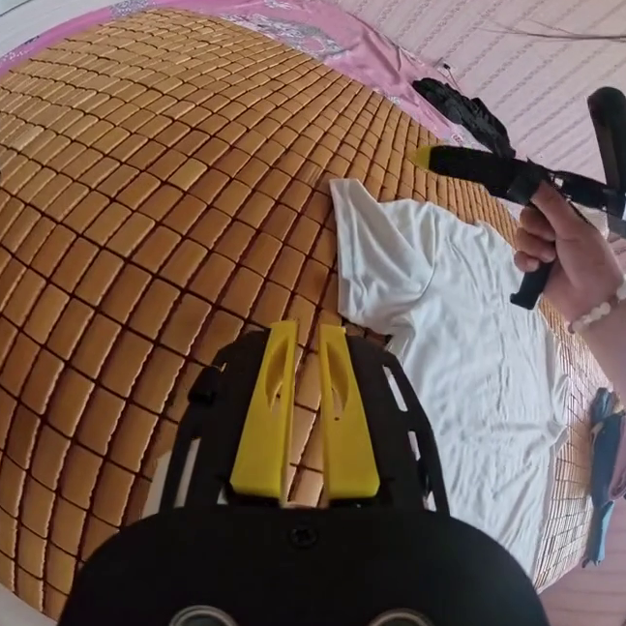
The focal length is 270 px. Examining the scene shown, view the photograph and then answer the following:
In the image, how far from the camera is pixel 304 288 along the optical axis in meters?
0.244

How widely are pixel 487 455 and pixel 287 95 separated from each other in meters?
0.588

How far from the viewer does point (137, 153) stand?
0.218 meters

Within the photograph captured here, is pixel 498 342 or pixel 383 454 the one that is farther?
pixel 498 342

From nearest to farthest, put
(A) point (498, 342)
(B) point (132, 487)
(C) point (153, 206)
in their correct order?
(B) point (132, 487) < (C) point (153, 206) < (A) point (498, 342)

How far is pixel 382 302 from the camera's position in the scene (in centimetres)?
27.6

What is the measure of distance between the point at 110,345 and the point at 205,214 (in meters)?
0.138

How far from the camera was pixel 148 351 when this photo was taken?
0.172 meters

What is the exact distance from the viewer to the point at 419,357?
272 mm

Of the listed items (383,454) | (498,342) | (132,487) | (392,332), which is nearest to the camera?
(383,454)

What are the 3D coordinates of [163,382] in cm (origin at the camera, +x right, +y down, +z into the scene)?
(-10.4, 4.8, 17.0)

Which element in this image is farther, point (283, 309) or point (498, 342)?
point (498, 342)

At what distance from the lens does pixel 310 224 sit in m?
0.273

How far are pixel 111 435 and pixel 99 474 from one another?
3.0 cm

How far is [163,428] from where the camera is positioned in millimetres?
159

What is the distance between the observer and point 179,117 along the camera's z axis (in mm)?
253

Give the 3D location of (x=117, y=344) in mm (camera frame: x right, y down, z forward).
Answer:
(-138, 22, 164)

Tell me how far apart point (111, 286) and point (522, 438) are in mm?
550

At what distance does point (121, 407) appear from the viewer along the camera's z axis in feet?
0.499

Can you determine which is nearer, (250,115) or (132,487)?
(132,487)

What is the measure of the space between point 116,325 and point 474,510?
1.359 feet

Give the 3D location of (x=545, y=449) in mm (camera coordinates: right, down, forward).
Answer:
(428, 246, 353)

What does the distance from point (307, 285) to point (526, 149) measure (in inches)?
80.65
